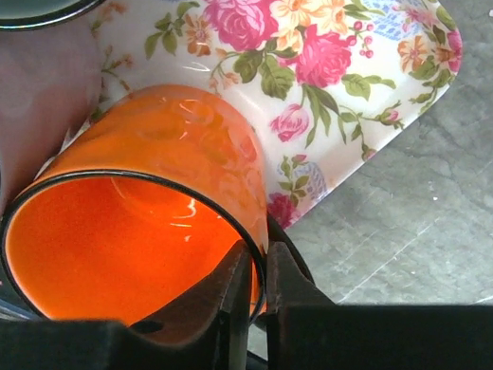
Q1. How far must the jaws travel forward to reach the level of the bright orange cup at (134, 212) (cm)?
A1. Approximately 4.0 cm.

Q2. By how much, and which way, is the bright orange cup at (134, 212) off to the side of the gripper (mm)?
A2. Left: 64 mm.

